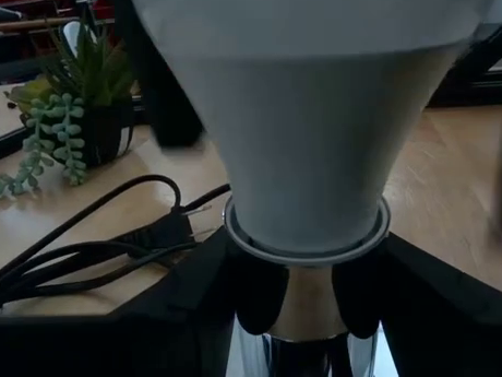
Is moving up or moving down in the wrist cam view what aims the gripper at the silvery socket located at x=307, y=355? Down.
From fingertips to the lightbulb located at x=306, y=116, what's the distance in cm? ~6.1cm.
